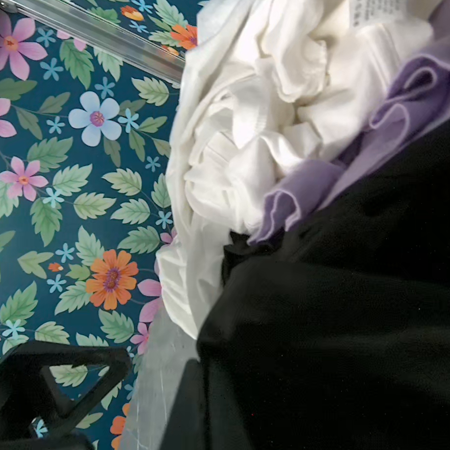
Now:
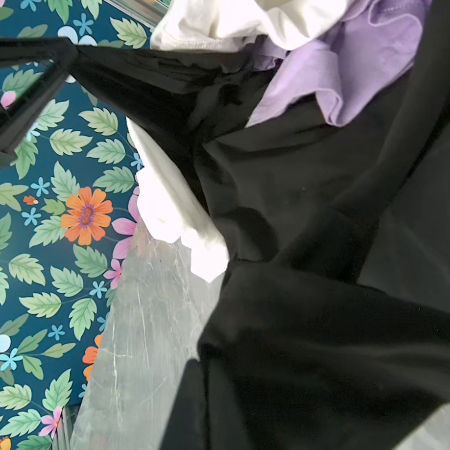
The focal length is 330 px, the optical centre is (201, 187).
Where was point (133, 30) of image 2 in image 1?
[155, 87]
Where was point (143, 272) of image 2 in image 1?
[166, 353]
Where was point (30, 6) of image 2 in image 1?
[52, 76]
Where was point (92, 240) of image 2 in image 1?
[118, 304]
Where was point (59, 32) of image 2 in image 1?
[82, 100]
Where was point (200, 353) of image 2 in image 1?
on the gripper
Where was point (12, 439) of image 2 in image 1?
out of view
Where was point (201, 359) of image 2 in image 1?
on the gripper
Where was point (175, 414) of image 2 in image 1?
on the gripper
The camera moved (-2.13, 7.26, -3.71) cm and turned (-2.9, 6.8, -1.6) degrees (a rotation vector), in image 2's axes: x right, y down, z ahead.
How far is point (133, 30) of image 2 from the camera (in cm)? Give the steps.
In image 1: (155, 87)
Lens distortion: small, but non-square pixels can throw off triangulation
Estimated depth ≈ 62.6 cm
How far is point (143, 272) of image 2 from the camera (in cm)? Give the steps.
In image 1: (166, 353)
Lens distortion: small, but non-square pixels can throw off triangulation
Estimated depth ≈ 50.3 cm
